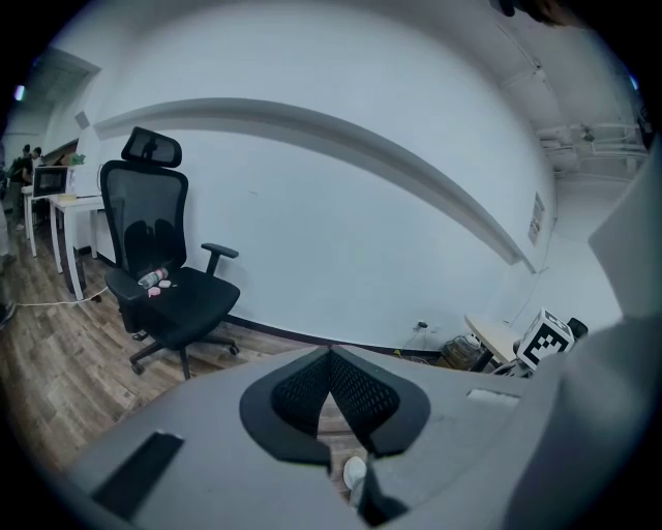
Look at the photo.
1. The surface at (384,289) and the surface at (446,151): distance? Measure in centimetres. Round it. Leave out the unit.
102
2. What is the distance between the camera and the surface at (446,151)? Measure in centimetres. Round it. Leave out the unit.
69
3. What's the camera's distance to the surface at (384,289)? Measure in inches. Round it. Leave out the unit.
44
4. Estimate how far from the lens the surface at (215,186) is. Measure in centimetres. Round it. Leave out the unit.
79
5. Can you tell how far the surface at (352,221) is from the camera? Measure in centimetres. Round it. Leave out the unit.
94
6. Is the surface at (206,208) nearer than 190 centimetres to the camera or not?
Yes.
